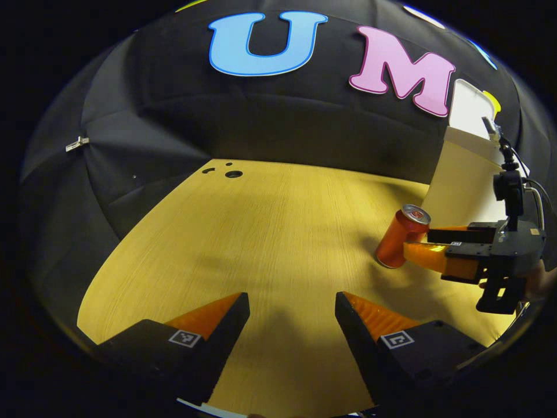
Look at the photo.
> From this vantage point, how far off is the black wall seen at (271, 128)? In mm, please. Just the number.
497
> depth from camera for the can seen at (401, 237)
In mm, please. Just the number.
234
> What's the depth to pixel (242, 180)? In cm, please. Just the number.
50.9
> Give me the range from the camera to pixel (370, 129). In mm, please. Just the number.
455
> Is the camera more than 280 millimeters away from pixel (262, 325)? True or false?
false
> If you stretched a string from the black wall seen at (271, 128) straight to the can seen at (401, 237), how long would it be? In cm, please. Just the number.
46.3
